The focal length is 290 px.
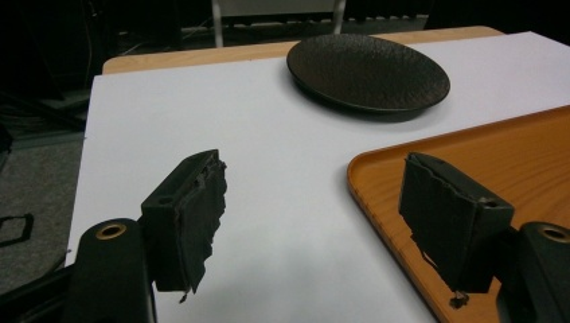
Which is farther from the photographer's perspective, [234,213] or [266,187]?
[266,187]

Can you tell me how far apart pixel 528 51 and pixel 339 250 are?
0.575 metres

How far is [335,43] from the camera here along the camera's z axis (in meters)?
0.435

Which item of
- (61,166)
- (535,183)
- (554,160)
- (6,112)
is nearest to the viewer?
(535,183)

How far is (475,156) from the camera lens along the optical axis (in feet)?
0.962

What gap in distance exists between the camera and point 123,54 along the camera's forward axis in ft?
5.520

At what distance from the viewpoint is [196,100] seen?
337 millimetres

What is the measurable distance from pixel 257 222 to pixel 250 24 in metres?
2.150

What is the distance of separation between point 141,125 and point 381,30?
2.325 m

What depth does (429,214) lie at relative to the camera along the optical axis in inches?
3.44

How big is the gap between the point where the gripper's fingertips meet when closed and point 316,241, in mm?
118

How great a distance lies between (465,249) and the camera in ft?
0.238

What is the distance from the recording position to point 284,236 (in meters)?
0.216

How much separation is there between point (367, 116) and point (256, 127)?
13.1 centimetres

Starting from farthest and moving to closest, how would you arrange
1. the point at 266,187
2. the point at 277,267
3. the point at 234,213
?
the point at 266,187
the point at 234,213
the point at 277,267

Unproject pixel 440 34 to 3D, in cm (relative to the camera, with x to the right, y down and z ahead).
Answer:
(32.5, -26.7, 60.7)

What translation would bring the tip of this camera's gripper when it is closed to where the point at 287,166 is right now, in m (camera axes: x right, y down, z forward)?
(-0.008, 0.002, 0.157)

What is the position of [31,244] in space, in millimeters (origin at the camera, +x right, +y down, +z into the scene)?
(-729, 237, 833)

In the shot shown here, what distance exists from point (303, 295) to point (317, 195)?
84mm

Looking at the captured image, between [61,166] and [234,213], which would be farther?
[61,166]

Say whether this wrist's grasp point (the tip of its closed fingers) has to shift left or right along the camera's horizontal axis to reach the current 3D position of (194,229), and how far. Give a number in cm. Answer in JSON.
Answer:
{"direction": "left", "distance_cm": 3.4}

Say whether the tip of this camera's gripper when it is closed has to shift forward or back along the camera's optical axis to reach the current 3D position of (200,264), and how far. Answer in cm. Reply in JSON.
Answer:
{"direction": "back", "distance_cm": 2.9}

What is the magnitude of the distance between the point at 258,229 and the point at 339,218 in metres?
0.064

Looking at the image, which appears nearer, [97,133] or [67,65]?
[97,133]

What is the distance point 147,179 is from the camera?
245 millimetres

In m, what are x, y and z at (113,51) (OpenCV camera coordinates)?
(-0.899, -0.576, 1.518)

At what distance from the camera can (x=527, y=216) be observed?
0.242 metres
